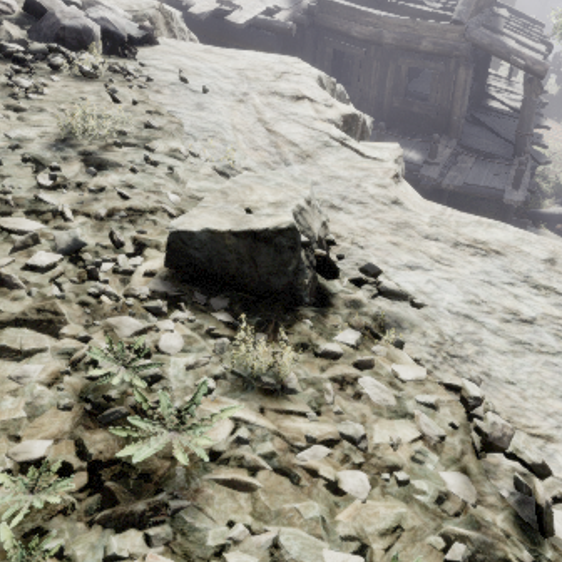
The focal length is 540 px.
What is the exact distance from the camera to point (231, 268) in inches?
102

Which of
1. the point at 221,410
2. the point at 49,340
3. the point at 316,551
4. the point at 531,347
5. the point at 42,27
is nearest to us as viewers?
the point at 316,551

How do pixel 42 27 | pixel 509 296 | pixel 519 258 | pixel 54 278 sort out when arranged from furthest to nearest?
1. pixel 42 27
2. pixel 519 258
3. pixel 509 296
4. pixel 54 278

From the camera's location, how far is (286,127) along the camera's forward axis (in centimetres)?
483

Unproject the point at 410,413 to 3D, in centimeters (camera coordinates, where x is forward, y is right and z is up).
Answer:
(217, 54, -54)

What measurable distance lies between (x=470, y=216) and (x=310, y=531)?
2670 millimetres

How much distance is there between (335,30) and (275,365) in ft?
50.6

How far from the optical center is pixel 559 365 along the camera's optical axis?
2505 millimetres

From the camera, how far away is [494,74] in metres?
23.9

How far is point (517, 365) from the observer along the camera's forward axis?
2505mm

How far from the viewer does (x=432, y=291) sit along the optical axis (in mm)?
2899

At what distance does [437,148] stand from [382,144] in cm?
953

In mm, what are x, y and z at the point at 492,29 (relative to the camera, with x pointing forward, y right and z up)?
(15493, 6473, 7686)

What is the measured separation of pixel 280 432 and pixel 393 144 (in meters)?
3.62

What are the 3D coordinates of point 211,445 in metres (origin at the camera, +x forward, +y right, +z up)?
(1.82, -0.22, -0.54)

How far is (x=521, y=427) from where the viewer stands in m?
2.21

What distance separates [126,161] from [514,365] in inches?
102

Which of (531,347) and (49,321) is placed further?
(531,347)

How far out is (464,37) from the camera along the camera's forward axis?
14.0m

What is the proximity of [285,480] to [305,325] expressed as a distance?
85 centimetres

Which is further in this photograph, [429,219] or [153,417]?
[429,219]

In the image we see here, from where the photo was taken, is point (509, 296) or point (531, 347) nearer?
point (531, 347)

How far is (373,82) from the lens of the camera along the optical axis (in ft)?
51.4
